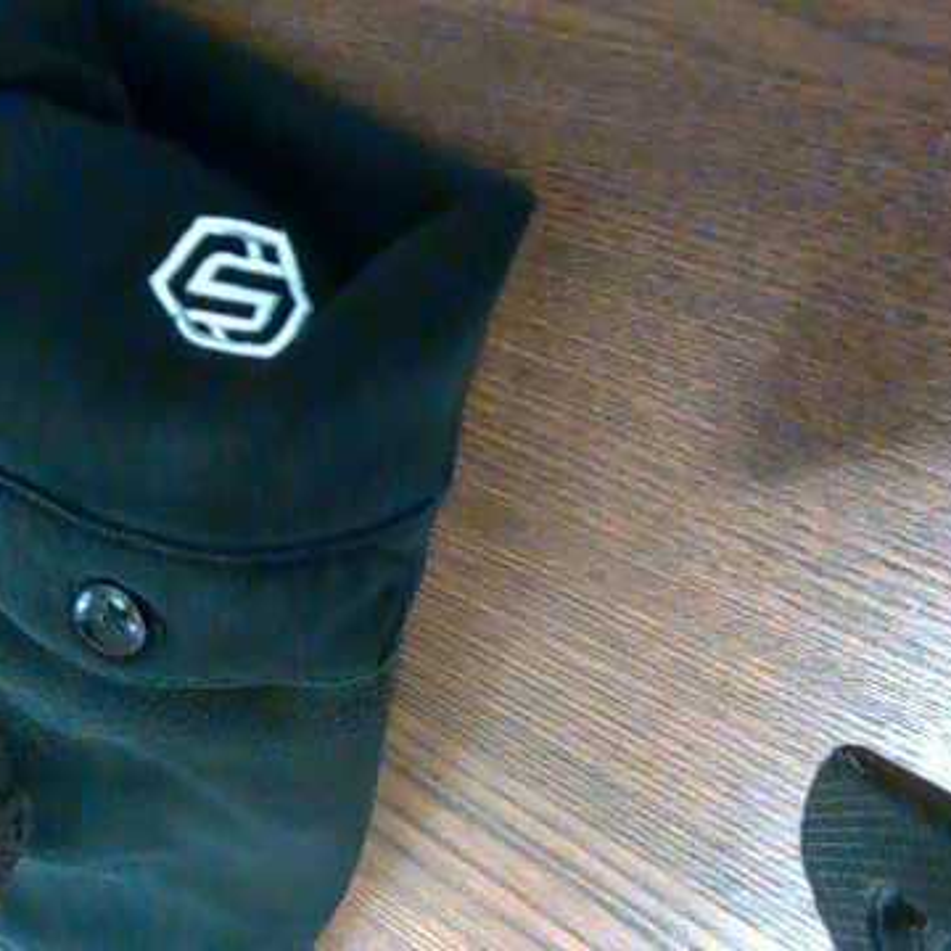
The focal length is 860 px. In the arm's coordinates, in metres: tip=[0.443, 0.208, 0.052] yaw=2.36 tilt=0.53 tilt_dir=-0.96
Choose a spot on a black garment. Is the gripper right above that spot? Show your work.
Black garment: pixel (6, 141)
Where the gripper would land: (592, 579)
Offset right in the image: about -0.090 m
Offset up in the image: about 0.070 m
Image right, in the arm's axes = (cos(yaw), sin(yaw)) = (cos(2.36), sin(2.36)) = (-0.710, 0.704)
Image up, in the arm's axes = (-sin(yaw), cos(yaw)) = (-0.704, -0.710)
Move = offset right * image right + offset up * image up = -0.090 * (-0.710, 0.704) + 0.070 * (-0.704, -0.710) = (0.015, -0.113) m
Target = tip + move = (0.443, 0.208) + (0.015, -0.113) = (0.458, 0.095) m
Length of the move = sqrt(0.015^2 + (-0.113)^2) = 0.114 m
Lined up (within 0.02 m)? 0.114 >= 0.02, so no
